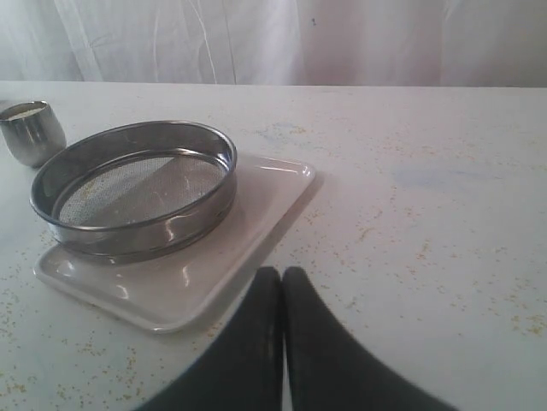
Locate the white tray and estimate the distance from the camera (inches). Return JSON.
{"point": [213, 265], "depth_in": 14.9}
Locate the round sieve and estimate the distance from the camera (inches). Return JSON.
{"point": [135, 188], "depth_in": 19.6}
